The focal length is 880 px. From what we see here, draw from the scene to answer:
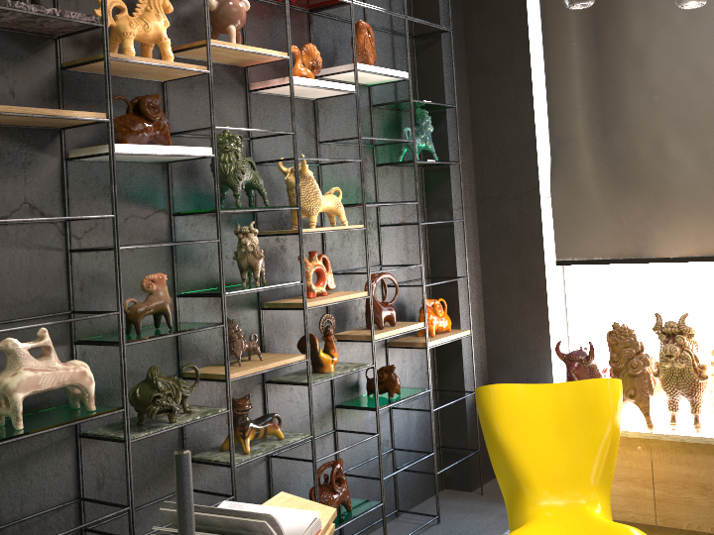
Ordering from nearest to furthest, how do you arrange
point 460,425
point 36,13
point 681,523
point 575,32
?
point 36,13, point 681,523, point 575,32, point 460,425

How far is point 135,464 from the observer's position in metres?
3.53

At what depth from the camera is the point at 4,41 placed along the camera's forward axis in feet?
10.1

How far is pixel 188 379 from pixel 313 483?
2.49 feet

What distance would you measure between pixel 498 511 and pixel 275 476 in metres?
1.43

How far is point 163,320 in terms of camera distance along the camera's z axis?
364cm

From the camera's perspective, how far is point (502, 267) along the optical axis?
5367mm

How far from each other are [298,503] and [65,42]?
1936 millimetres

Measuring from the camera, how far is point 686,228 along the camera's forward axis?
4672 millimetres

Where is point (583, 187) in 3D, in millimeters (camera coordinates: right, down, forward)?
(1313, -460, 5001)

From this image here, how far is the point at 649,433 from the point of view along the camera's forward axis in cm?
426

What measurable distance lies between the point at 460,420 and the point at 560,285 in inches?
40.1

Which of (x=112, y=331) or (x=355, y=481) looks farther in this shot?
(x=355, y=481)

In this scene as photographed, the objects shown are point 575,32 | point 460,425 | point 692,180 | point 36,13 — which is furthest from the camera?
point 460,425

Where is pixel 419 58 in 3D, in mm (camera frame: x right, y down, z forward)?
(382, -1269, 5241)

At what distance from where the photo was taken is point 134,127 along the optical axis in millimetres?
3264

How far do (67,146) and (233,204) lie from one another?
0.88 meters

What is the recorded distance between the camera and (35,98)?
3171mm

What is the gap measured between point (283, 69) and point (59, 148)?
4.42ft

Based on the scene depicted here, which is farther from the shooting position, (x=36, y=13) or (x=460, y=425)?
(x=460, y=425)

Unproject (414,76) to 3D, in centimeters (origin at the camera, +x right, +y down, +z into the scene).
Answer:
(34, -115, 522)

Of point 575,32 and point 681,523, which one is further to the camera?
point 575,32

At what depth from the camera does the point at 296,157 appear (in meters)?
3.90
